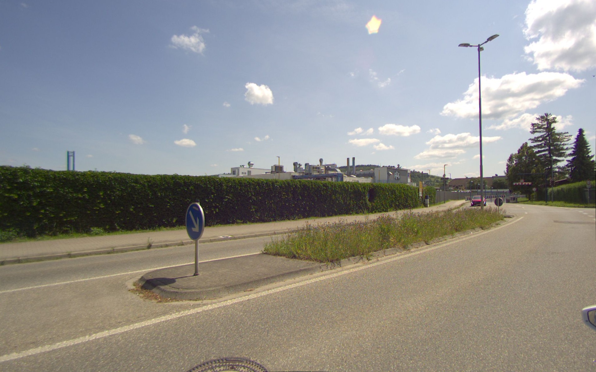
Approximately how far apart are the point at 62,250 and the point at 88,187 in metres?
3.95

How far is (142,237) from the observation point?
34.5 ft

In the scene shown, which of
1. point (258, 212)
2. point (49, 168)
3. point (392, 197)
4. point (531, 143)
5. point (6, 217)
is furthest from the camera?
point (531, 143)

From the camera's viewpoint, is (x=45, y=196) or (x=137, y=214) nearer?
(x=45, y=196)

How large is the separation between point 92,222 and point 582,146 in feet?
282

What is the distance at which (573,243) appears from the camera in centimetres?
906

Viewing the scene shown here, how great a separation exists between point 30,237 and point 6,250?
2.77m

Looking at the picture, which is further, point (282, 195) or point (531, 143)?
point (531, 143)

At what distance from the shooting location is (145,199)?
13.0m

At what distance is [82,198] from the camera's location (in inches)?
457

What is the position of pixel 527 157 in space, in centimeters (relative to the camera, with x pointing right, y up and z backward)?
(5002, 656, -6720)

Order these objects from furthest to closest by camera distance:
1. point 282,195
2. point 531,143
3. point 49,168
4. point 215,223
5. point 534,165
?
point 531,143, point 534,165, point 282,195, point 215,223, point 49,168

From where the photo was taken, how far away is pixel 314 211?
20.1 meters

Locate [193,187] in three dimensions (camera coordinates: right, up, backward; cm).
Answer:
(-500, 6, -1432)

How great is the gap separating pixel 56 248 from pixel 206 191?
6626 mm

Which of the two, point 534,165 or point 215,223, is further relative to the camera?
point 534,165

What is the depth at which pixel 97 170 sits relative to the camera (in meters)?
12.1

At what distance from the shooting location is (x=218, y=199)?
15.2m

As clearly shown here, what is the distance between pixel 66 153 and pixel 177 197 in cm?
8568

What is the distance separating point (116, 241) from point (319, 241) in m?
6.98

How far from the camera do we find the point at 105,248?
885cm

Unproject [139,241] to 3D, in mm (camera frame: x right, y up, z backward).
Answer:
(-5170, -1633, -9820)

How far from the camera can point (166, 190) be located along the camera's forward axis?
13488 mm
